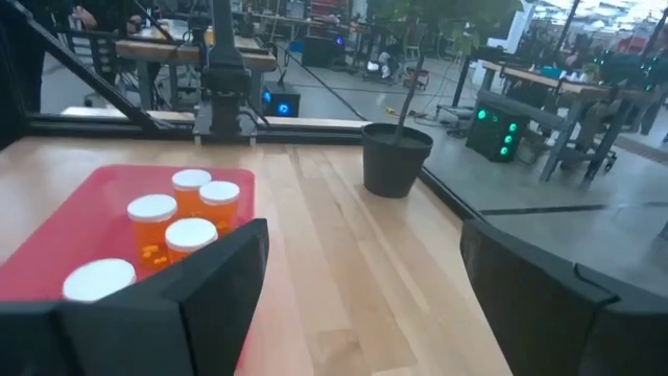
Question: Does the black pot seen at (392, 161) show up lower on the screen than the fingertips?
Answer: No.

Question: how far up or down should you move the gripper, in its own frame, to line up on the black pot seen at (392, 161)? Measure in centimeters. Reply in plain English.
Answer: The up/down offset of the black pot seen at (392, 161) from the tool axis, in the gripper frame, is 9.4 centimeters down.

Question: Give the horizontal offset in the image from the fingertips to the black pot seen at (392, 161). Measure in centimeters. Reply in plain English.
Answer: Centering the tool tip on the black pot seen at (392, 161) calls for a sideways translation of 8.3 centimeters to the right.

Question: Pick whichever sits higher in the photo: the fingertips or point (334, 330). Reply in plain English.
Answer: The fingertips are higher in the photo.

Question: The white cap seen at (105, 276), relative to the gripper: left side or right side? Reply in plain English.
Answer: To bring the tool in line with the white cap seen at (105, 276), nudge it left.

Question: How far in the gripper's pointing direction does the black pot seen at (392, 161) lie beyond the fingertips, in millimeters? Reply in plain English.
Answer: The gripper's remaining advance to be level with the black pot seen at (392, 161) is 419 millimeters.

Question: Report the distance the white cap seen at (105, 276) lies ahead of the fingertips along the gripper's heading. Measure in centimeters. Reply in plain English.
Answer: Projected onto the approach axis, the distance from the fingertips to the white cap seen at (105, 276) comes to 11.7 centimeters.

